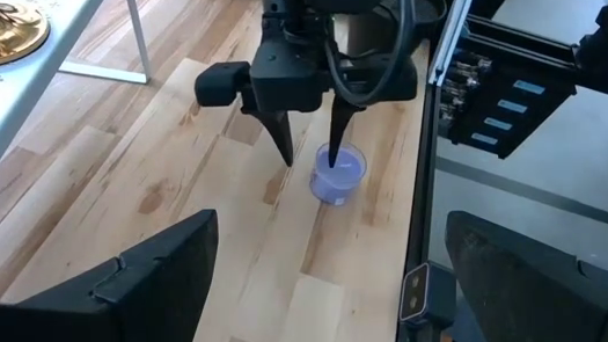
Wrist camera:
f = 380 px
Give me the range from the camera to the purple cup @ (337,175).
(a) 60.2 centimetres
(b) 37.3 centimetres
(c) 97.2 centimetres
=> (b) 37.3 centimetres
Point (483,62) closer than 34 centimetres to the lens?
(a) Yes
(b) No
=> (b) No
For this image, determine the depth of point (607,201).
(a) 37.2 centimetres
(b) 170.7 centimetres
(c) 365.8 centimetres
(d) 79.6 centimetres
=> (b) 170.7 centimetres
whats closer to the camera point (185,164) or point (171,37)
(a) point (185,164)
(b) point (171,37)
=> (a) point (185,164)
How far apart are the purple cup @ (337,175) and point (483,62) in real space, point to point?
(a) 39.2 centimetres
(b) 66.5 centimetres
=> (a) 39.2 centimetres
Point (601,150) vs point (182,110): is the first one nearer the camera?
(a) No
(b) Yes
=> (a) No
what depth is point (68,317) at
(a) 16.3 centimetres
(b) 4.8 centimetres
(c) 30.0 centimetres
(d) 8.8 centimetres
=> (b) 4.8 centimetres
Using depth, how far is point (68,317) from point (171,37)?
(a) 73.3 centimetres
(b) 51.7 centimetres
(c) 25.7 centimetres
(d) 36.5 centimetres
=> (b) 51.7 centimetres
